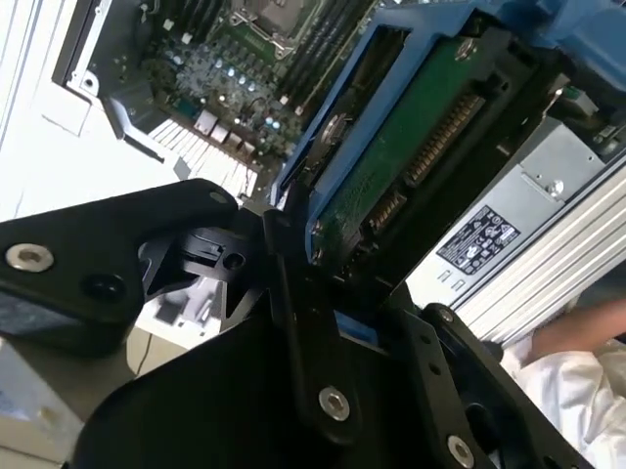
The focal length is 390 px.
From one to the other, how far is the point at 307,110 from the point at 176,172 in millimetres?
180

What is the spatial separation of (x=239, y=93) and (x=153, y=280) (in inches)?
15.33

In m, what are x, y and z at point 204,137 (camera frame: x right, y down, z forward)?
(-0.119, -0.107, 0.435)

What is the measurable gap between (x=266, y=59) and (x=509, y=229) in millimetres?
308

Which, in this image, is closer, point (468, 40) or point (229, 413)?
point (229, 413)

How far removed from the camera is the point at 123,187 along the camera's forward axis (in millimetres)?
365

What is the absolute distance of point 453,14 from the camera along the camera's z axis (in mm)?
98

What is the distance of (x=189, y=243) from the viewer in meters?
0.104

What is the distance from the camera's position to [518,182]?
340mm

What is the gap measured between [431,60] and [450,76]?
13 millimetres

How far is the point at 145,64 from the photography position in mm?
428

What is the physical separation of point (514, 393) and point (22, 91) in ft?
1.282

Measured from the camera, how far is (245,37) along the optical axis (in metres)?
0.416

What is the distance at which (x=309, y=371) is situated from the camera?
0.229ft

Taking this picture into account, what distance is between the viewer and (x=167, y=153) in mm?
338

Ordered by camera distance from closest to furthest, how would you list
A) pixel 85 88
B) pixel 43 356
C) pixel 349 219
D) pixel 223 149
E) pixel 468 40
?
1. pixel 43 356
2. pixel 468 40
3. pixel 349 219
4. pixel 85 88
5. pixel 223 149

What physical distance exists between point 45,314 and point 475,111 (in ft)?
0.308

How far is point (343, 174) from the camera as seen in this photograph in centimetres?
12.4

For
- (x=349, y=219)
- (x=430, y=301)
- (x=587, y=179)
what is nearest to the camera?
(x=349, y=219)

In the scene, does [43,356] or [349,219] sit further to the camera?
[349,219]

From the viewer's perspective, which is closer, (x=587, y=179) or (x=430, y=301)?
(x=587, y=179)

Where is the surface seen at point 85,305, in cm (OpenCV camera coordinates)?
(-3.7, 1.2, 6.4)

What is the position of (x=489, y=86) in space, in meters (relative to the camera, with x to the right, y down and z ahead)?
(0.040, -0.033, 0.086)
